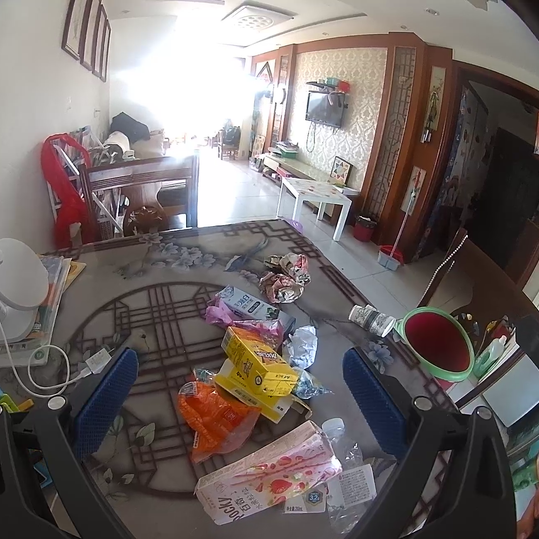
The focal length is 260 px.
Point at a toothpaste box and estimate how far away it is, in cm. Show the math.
Position in the image: (244, 304)
Endpoints: (219, 292), (291, 329)
Apparent span = sqrt((291 - 219)^2 + (329 - 292)^2) = 81 px
Actual span ≈ 15.3 cm
Depth = focal length * actual span / apparent span = 260 * 15.3 / 81 = 49.1 cm
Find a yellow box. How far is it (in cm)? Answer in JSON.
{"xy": [260, 365], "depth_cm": 30.1}
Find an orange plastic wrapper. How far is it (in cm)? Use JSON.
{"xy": [223, 421], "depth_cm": 29.5}
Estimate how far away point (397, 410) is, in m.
0.065
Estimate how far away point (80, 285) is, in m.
0.511
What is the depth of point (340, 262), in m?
2.084
